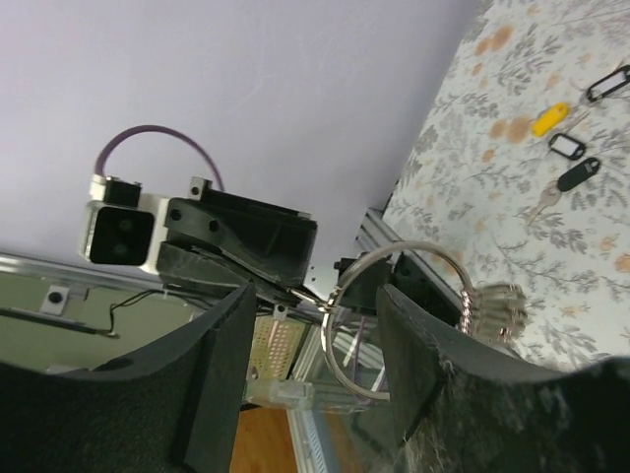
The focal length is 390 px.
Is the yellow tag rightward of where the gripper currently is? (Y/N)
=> Y
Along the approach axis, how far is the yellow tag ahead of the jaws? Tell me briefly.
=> Around 33 cm to go.
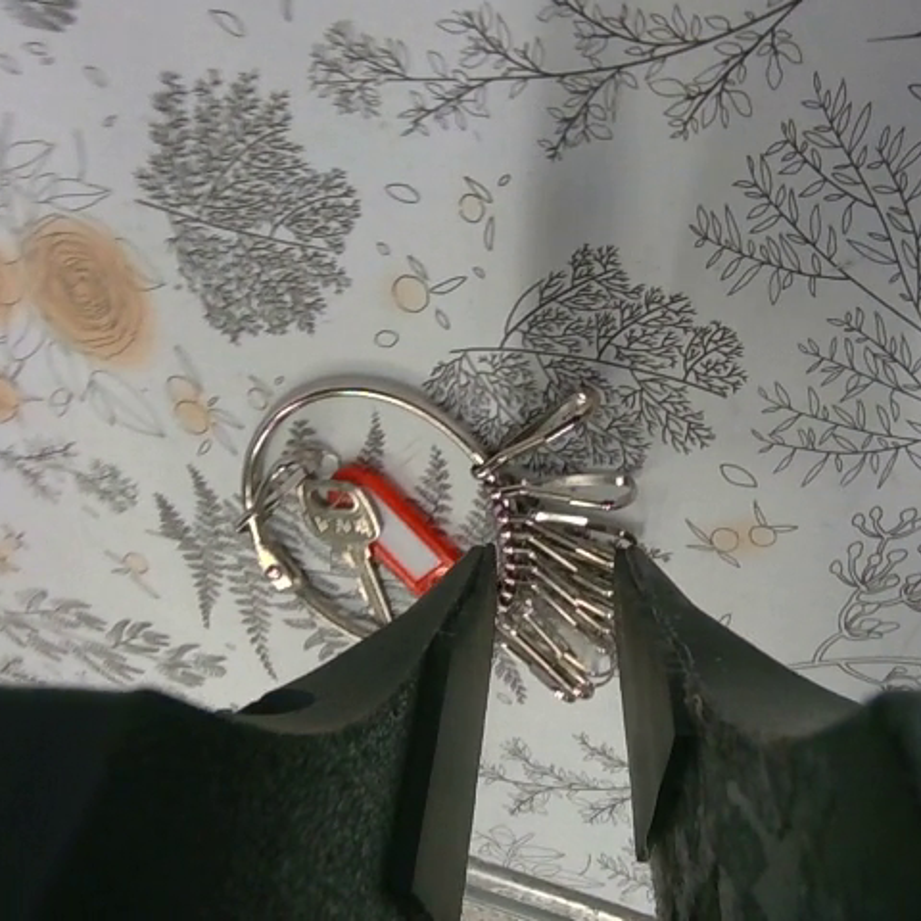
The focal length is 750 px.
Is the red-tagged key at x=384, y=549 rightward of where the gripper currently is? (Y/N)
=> N
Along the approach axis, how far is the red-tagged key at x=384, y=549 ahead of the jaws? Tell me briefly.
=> Around 4 cm to go.
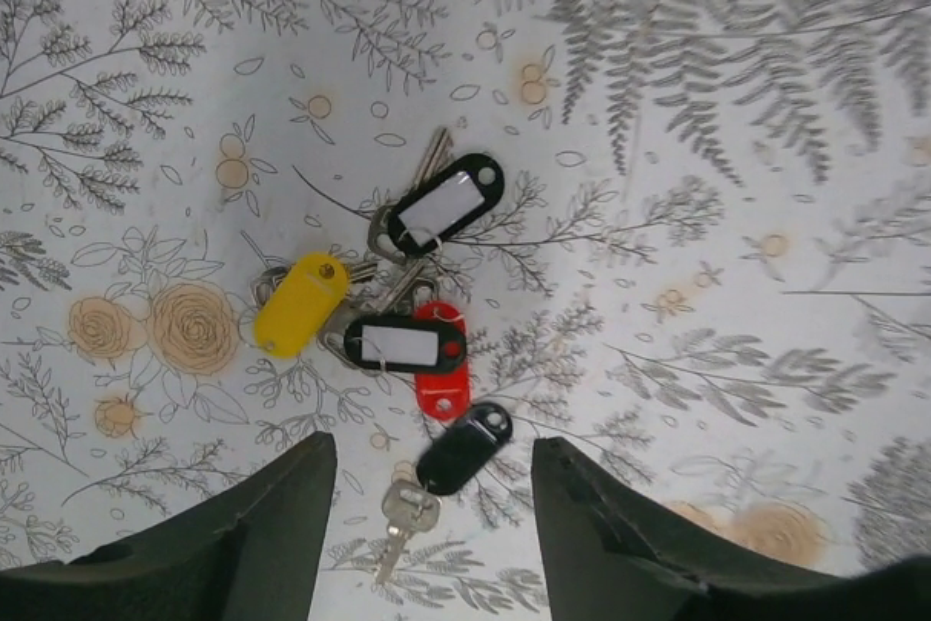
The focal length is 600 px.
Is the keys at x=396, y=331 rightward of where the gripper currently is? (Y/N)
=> N
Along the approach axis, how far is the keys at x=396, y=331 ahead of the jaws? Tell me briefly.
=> Around 8 cm to go.
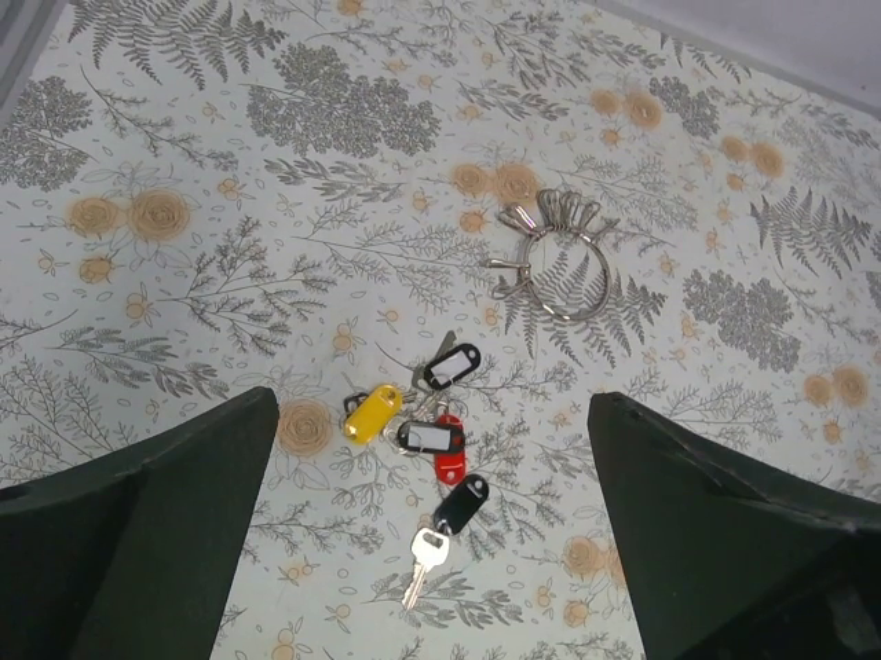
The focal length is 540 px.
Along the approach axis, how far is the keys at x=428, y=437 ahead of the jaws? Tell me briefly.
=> Around 11 cm to go.
